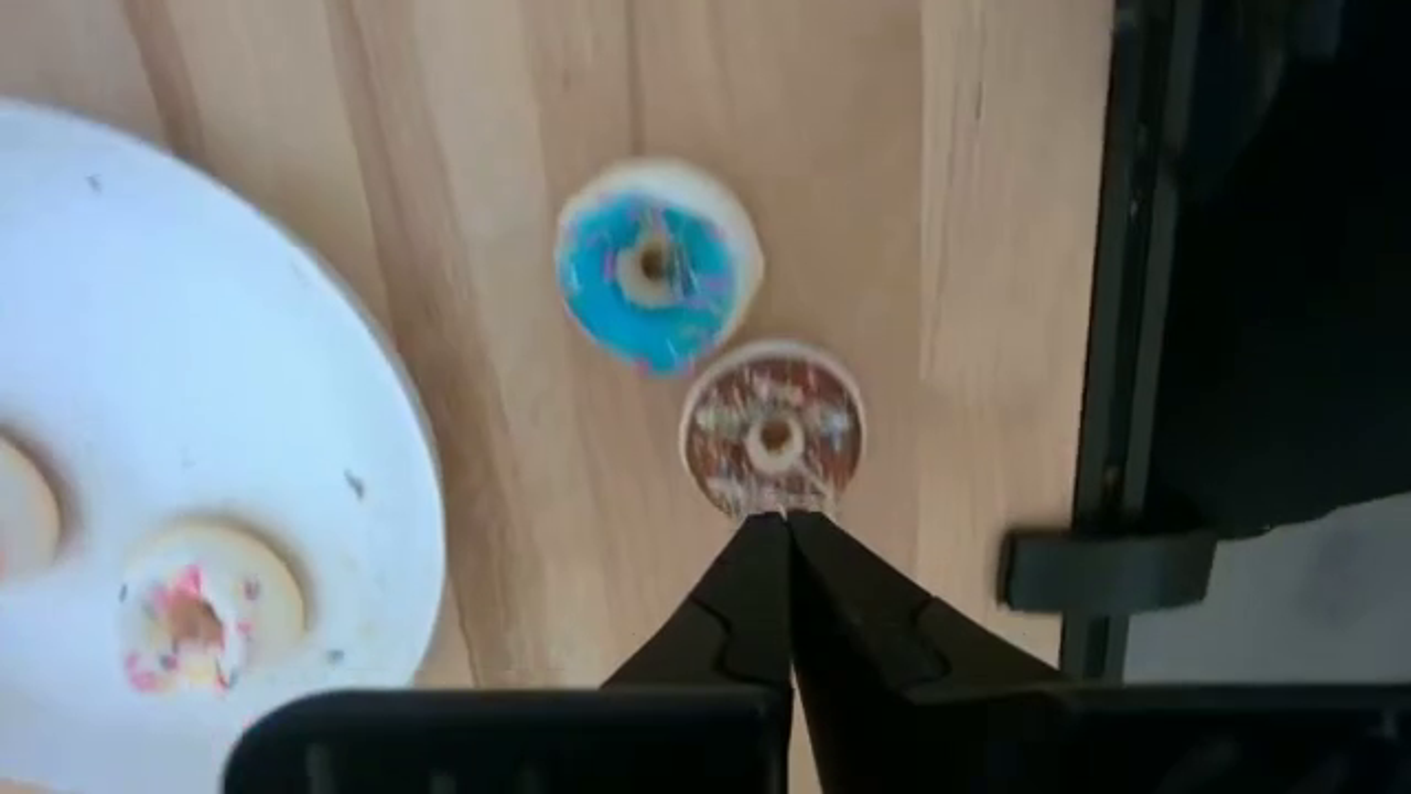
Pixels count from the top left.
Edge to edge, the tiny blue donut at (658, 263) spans 4.8 centimeters.
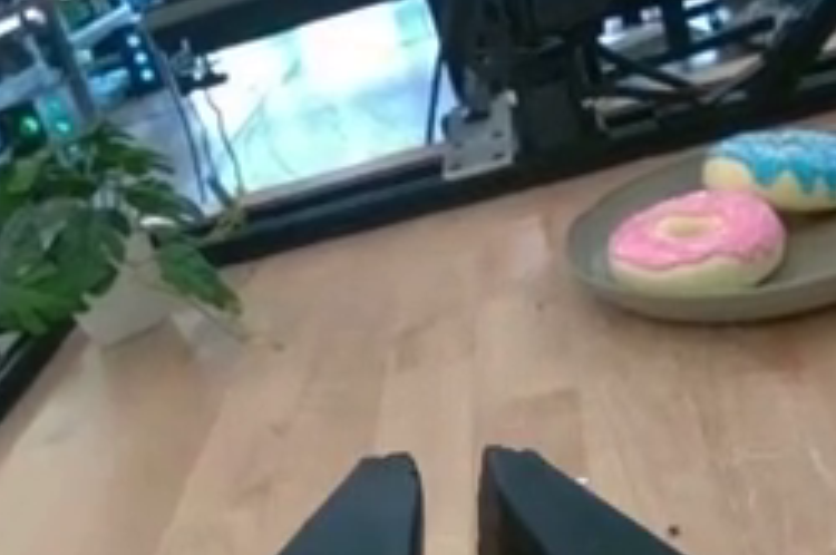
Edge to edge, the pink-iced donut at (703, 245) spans 7.8 centimeters.
